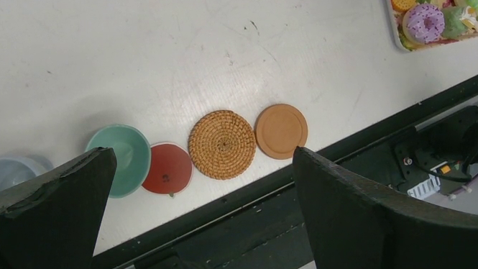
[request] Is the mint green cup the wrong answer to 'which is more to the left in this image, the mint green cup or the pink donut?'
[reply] no
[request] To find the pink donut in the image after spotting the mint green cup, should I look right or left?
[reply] right
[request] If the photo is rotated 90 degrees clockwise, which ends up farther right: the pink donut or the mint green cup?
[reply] the pink donut
